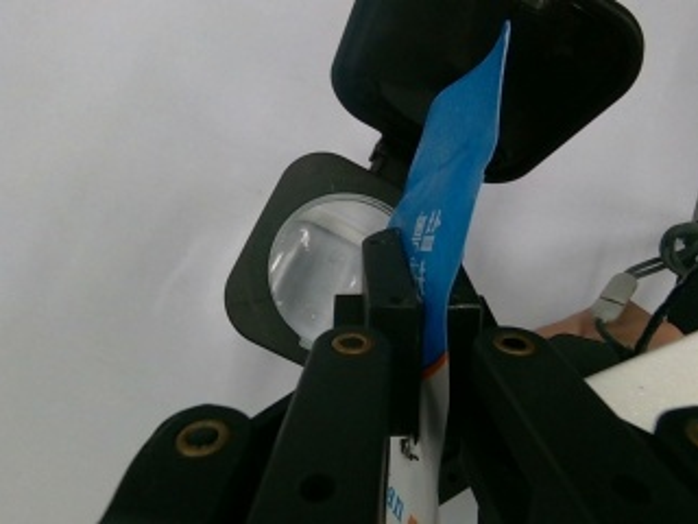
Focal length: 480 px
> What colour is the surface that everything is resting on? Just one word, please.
White
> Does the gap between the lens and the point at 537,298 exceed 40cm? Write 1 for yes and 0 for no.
0
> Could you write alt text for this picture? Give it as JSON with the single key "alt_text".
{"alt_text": "A black gripper holds a flat blue and white packet above an open black case with a round, clear glassy part, on a pale surface."}
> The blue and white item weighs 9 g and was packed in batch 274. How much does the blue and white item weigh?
The blue and white item weighs 9 g.
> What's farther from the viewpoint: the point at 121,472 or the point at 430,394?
The point at 121,472
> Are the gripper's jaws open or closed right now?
Closed on an object
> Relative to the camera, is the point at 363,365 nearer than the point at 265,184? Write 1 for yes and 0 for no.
1
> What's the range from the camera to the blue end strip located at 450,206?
~9.1cm
